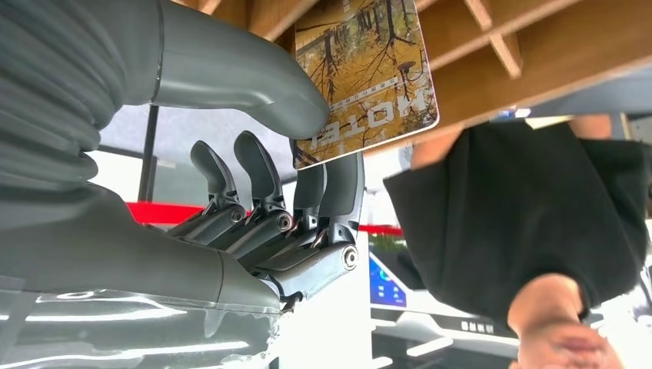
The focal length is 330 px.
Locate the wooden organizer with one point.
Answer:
(531, 46)

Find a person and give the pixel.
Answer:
(523, 222)

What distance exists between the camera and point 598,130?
0.622 m

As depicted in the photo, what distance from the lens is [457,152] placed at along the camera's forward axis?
687mm

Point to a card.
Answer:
(367,73)

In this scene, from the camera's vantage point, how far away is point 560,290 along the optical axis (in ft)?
1.813

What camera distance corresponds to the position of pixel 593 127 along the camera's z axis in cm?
62.5
